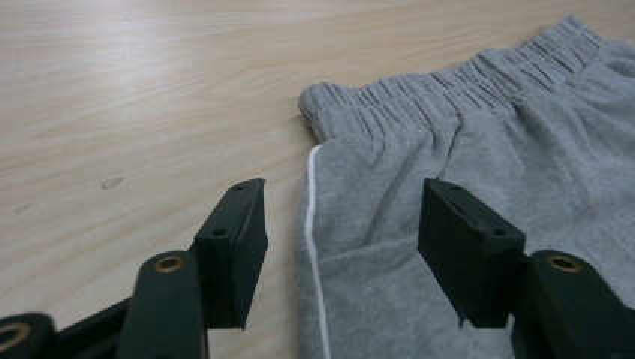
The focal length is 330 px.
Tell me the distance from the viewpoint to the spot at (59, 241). 0.128 meters
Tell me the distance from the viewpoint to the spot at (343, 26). 0.245 meters
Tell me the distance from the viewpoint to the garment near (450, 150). 0.186 meters
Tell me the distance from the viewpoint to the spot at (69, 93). 0.166 meters
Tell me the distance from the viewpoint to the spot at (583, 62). 0.248 meters
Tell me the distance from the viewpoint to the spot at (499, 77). 0.222 meters
